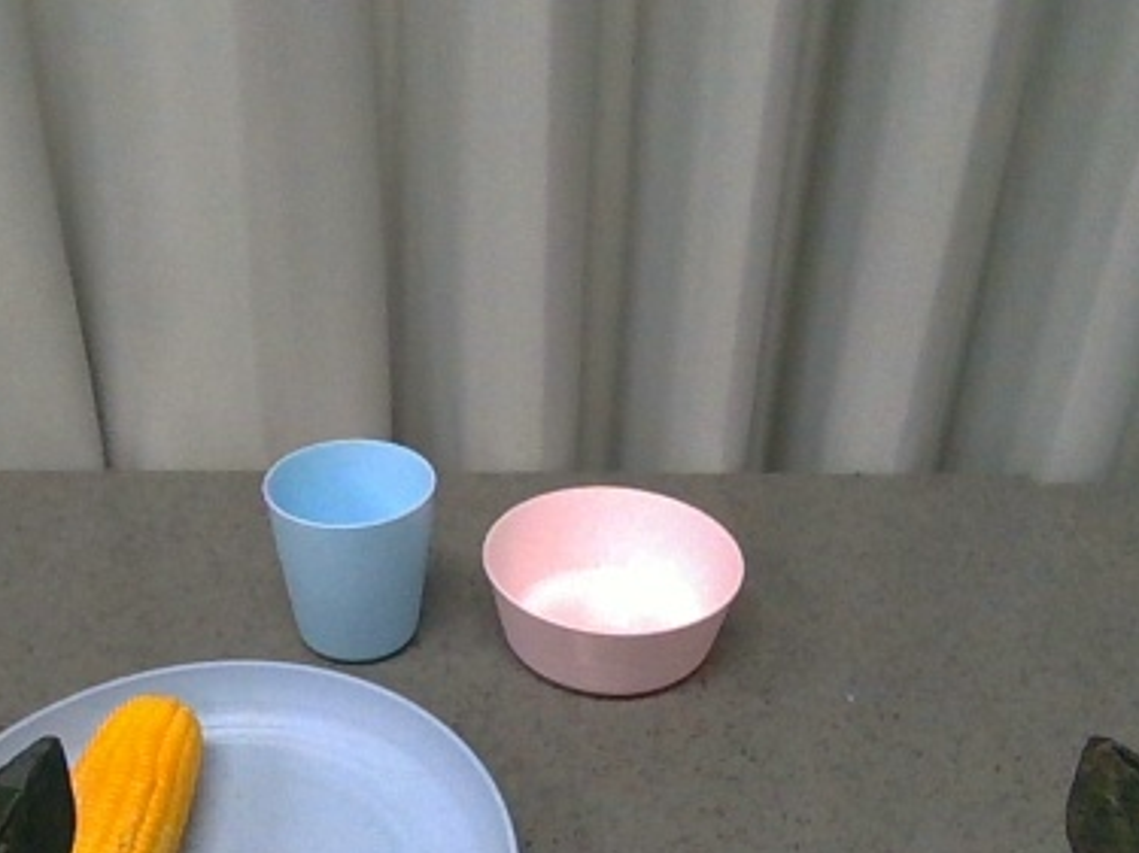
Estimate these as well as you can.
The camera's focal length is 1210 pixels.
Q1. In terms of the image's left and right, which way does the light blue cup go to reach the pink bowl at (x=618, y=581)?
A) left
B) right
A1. B) right

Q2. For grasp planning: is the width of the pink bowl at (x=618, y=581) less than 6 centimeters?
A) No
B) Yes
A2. A) No

